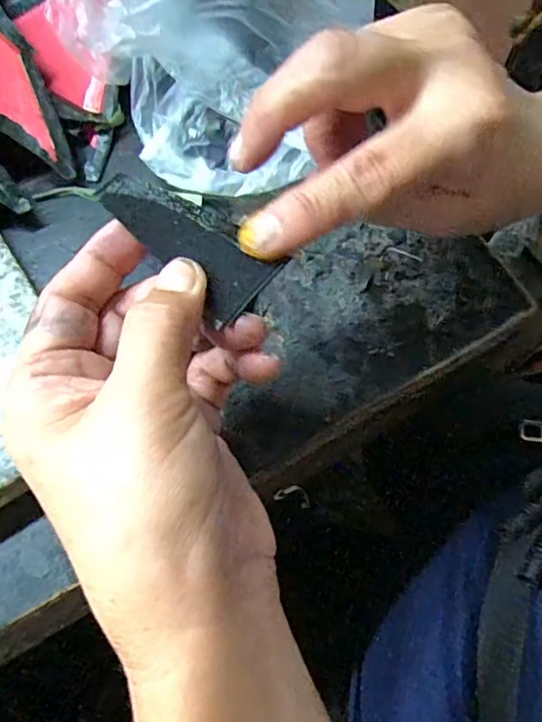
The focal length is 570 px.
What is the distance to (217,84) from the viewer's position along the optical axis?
28.0cm

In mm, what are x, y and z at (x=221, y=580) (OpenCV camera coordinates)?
(-13, 58, 149)

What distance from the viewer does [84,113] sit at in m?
0.300

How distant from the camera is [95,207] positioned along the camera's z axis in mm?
289

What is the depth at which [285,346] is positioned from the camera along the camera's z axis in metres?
0.257

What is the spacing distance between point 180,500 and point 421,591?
22.1 cm

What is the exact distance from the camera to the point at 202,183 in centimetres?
29.0

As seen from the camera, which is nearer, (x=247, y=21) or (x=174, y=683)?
(x=174, y=683)

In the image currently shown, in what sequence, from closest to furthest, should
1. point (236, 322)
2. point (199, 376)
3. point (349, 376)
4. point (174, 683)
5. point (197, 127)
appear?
point (174, 683) < point (236, 322) < point (199, 376) < point (349, 376) < point (197, 127)

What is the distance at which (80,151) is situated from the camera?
30.1 cm

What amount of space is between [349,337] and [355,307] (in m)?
0.016

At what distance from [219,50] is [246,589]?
241 mm

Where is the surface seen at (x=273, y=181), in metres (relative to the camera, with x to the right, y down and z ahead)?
(0.001, -0.088, 0.278)

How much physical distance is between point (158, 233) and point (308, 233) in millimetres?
50

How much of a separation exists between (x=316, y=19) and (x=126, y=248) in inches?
6.51

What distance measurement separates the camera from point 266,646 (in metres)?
0.158

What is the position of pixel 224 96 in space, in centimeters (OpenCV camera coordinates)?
(-2.3, -13.1, 28.0)

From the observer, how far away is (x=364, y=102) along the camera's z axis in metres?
0.182

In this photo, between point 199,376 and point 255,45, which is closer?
point 199,376

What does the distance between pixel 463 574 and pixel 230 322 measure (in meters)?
0.208

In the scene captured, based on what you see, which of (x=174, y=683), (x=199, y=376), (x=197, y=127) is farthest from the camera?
(x=197, y=127)

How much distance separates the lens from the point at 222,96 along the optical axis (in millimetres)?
280
